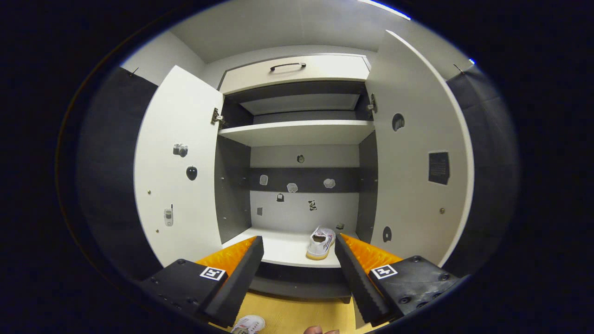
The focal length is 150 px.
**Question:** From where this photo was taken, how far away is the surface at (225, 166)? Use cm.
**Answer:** ~48.5 centimetres

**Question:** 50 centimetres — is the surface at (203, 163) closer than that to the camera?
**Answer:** Yep

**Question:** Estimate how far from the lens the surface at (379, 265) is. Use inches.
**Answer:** ~2.8 inches

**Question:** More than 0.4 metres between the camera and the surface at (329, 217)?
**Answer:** Yep

